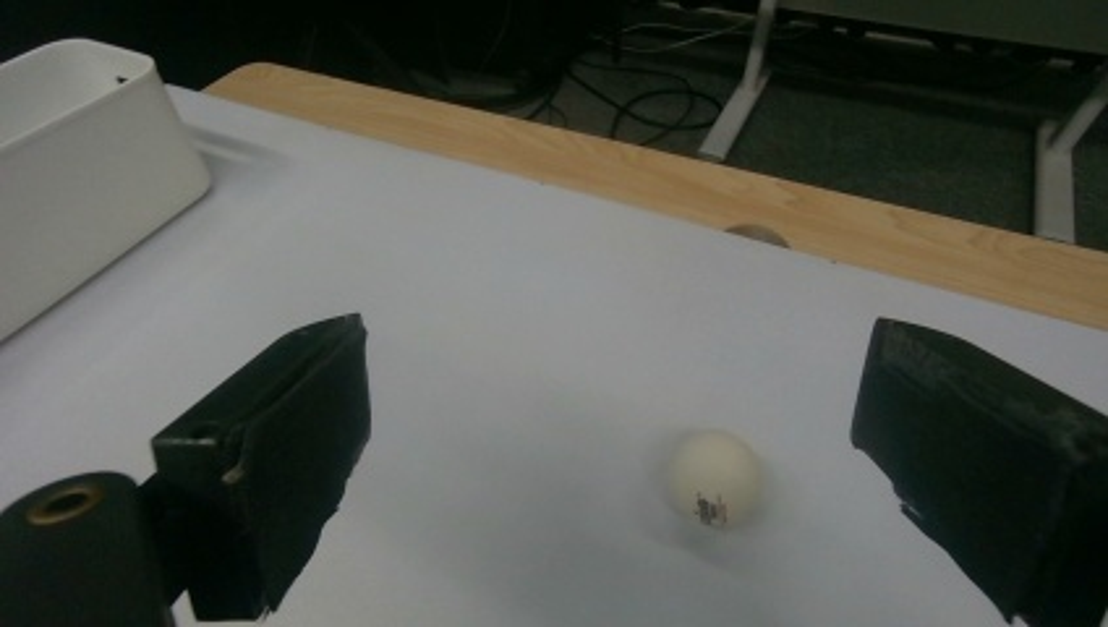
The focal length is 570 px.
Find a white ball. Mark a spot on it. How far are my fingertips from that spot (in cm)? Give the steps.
Where the fingertips would meet: pixel (598, 346), depth ≈ 11.2 cm
White ball: pixel (714, 463), depth ≈ 23.3 cm
Forward = object depth - fingertip depth = 23.3 - 11.2 = 12.1 cm
Right of the fingertips ≈ 5.7 cm
Down from the fingertips ≈ 5.5 cm
Distance = sqrt(forward^2 + right^2 + down^2) = sqrt(12.1^2 + 5.7^2 + 5.5^2) = 14.5 cm
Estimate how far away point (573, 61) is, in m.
1.829
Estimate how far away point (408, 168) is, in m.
0.431
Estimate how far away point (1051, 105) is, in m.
1.594
